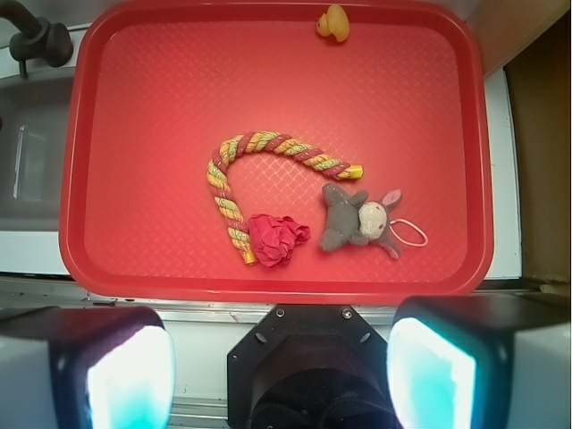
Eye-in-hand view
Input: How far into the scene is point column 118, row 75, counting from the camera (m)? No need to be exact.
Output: Estimated at 0.30m.
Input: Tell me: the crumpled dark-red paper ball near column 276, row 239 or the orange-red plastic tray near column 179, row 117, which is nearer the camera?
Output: The crumpled dark-red paper ball.
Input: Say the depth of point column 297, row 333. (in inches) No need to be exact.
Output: Point column 297, row 333 sits about 10in away.
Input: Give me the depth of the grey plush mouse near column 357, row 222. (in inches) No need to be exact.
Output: I'd estimate 10in.
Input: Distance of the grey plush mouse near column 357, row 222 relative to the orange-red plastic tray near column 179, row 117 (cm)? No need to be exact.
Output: Roughly 20cm.
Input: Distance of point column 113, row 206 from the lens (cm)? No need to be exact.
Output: About 29cm.
